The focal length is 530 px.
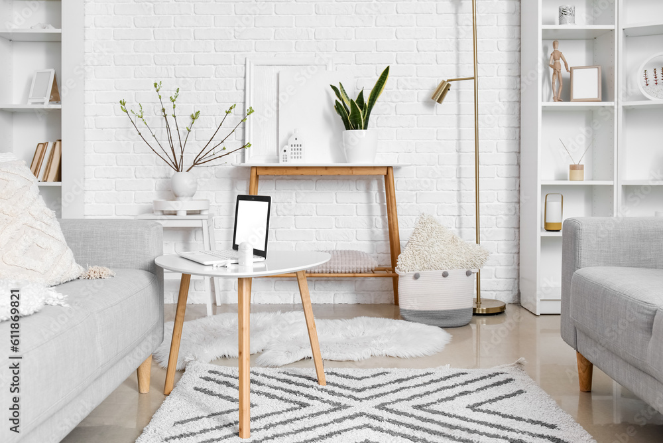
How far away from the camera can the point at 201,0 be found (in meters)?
3.28

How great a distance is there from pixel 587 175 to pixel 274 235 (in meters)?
1.96

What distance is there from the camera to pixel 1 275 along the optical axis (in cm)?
135

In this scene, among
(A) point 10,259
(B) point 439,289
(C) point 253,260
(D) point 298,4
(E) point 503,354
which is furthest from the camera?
(D) point 298,4

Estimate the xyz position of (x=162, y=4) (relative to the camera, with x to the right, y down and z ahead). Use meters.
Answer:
(-1.05, -1.34, 3.28)

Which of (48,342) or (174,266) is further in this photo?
(174,266)

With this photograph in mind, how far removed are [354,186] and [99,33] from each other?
1851 millimetres

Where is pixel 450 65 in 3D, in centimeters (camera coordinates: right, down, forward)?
(74, -97, 329)

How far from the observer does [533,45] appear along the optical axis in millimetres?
3057

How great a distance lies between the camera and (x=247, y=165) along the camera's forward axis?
2.98 meters

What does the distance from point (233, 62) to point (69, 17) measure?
983 mm

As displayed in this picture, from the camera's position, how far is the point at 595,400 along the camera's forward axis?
1.76 metres

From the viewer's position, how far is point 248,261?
1558mm

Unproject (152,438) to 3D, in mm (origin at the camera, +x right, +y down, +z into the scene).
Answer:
(-487, 591, 1438)

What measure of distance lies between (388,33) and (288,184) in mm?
1123

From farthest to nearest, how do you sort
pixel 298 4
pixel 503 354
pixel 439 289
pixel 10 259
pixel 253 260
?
pixel 298 4
pixel 439 289
pixel 503 354
pixel 253 260
pixel 10 259

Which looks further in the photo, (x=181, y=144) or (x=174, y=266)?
(x=181, y=144)

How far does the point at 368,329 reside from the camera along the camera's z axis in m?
2.61

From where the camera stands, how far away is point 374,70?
330cm

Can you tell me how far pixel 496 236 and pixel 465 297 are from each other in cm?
74

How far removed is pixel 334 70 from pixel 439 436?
240cm

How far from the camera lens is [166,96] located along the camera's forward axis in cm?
330
